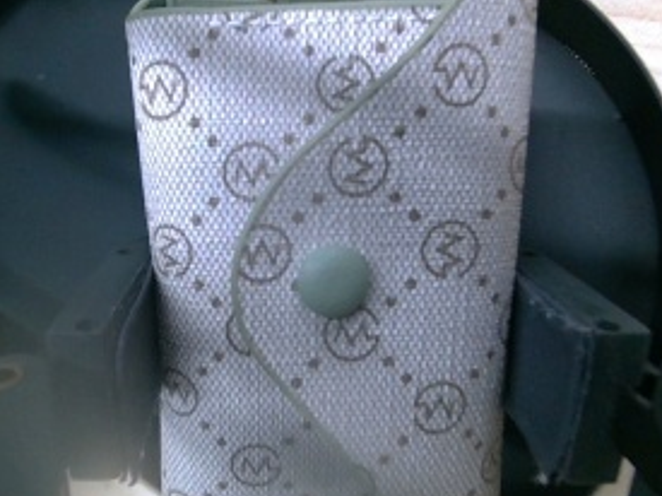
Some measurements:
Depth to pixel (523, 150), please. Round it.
Approx. 8 centimeters
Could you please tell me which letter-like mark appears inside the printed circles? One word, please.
M
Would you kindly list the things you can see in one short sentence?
I can see a patterned wallet-like pouch with a green button, two dark gripper jaws and a dark round surface behind them.
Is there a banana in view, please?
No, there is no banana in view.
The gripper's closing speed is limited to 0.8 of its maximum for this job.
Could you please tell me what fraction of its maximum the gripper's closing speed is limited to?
0.8 of its maximum
